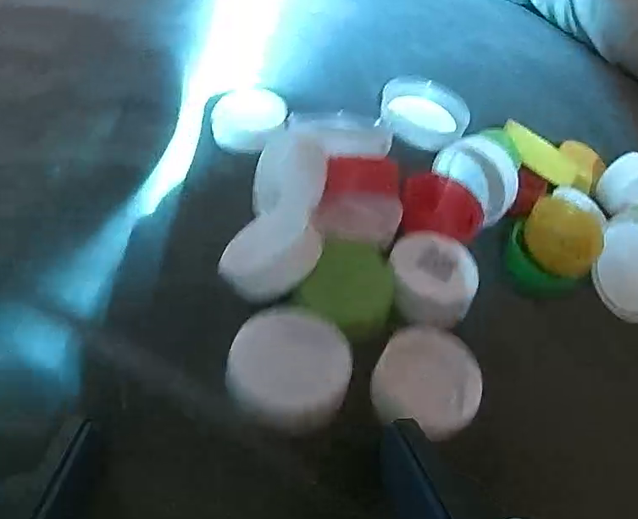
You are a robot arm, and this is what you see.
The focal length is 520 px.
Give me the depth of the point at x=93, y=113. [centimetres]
About 20.8 cm.
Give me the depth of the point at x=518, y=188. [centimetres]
About 18.2 cm.
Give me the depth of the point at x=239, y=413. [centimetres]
About 12.5 cm.
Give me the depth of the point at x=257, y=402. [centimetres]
About 12.0 cm.
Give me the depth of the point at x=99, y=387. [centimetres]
About 12.2 cm.
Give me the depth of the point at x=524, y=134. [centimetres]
About 21.5 cm.
